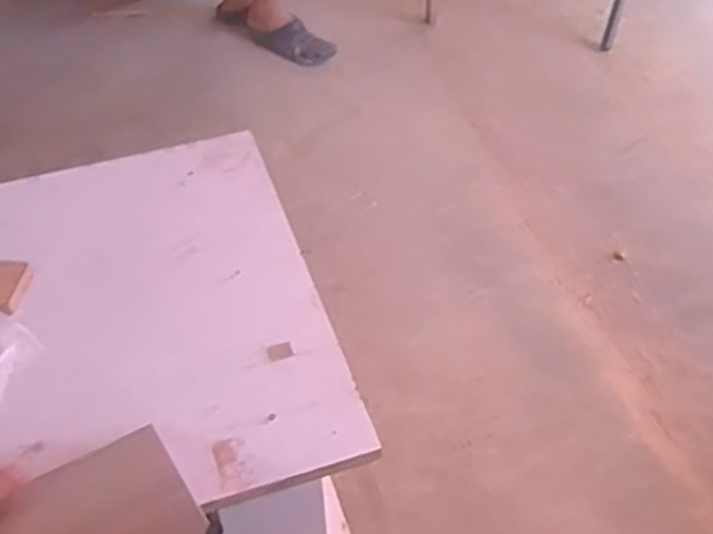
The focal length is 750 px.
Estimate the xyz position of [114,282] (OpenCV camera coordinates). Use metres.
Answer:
(-0.279, 0.017, 0.855)

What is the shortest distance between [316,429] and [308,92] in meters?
1.485

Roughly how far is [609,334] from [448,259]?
1.211 feet

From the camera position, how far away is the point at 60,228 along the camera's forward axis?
2.974ft

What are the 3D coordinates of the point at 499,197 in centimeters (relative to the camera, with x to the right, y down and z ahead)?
(34.8, -16.9, 182.9)

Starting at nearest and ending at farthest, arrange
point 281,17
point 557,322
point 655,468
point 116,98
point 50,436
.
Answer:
point 50,436 → point 655,468 → point 557,322 → point 116,98 → point 281,17

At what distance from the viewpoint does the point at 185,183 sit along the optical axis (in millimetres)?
967

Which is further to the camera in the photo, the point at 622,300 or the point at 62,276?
the point at 622,300

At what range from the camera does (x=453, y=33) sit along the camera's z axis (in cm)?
240.6

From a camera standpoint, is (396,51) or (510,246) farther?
(396,51)

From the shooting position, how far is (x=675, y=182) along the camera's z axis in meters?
1.916

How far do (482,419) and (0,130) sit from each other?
1.253m

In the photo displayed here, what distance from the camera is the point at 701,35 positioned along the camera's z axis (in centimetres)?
241.9

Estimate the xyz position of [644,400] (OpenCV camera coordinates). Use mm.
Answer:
(552, 255, 1468)

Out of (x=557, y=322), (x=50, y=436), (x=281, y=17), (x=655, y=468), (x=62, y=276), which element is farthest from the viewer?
(x=281, y=17)

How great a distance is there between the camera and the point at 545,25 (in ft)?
7.792

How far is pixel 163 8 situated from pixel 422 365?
1.547 metres

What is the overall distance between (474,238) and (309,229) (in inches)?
15.46

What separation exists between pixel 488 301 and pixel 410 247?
206 mm

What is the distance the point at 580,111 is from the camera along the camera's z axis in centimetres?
211.0

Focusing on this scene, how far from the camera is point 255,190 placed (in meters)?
0.965

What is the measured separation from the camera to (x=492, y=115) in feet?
6.908

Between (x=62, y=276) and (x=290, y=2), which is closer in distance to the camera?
(x=62, y=276)
